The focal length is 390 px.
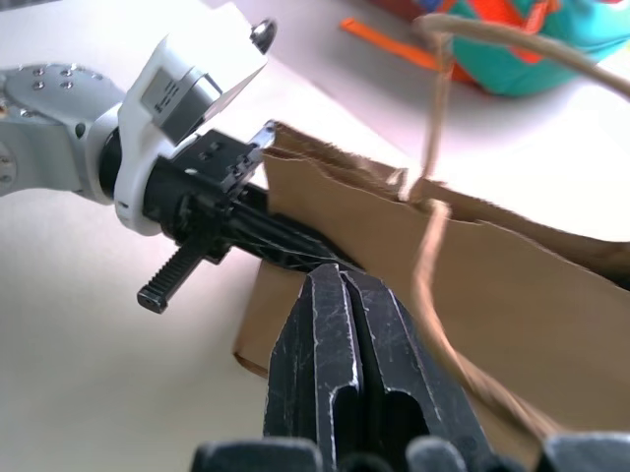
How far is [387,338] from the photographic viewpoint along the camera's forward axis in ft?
0.217

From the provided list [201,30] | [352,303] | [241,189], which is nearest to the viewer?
[352,303]

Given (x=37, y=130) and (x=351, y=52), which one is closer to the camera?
(x=37, y=130)

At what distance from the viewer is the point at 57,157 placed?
7.46 inches

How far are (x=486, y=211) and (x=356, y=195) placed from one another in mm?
48

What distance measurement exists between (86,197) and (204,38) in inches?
4.59

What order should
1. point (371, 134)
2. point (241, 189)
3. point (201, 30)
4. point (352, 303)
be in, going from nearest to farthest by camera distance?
point (352, 303) < point (201, 30) < point (241, 189) < point (371, 134)

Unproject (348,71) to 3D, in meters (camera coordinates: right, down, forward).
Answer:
(0.044, -0.179, 0.418)

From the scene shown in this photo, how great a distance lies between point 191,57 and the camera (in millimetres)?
144

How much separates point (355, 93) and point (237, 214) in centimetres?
26.3

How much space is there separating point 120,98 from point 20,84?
0.045 meters

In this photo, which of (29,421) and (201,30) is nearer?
(201,30)

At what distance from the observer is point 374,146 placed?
0.351 metres

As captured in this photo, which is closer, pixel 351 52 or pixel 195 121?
pixel 195 121

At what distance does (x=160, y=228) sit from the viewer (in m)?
0.201

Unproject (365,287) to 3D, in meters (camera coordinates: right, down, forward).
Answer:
(0.012, 0.010, 0.079)

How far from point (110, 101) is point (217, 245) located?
89 mm

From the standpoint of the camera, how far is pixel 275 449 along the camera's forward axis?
0.047 m

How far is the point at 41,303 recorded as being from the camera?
0.246 metres

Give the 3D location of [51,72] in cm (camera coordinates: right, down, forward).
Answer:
(-12.9, -8.3, 19.3)

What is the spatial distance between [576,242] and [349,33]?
0.414 meters

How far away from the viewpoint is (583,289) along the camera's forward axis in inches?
5.06

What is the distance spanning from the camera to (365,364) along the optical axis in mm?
63
